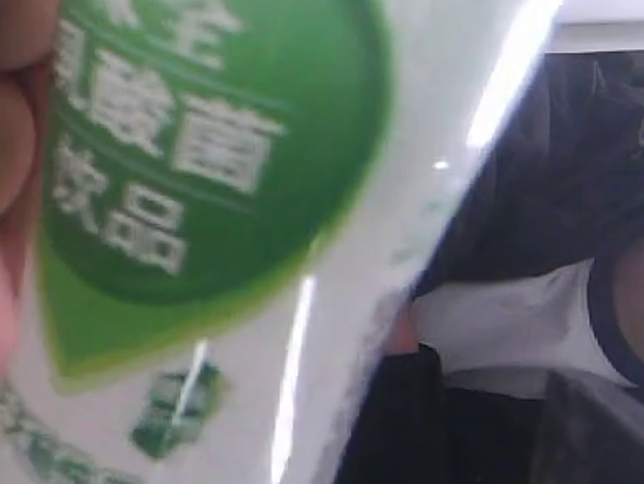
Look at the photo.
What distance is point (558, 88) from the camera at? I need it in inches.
Looks like 23.1 in.
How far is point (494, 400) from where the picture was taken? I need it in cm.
Close to 60.0 cm.
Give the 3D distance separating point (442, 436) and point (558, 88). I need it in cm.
About 25.4 cm, straight-line.
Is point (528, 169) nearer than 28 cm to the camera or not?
no
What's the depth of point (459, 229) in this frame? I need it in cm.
54.8 cm from the camera.
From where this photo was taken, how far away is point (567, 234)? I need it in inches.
Roughly 22.4 in.
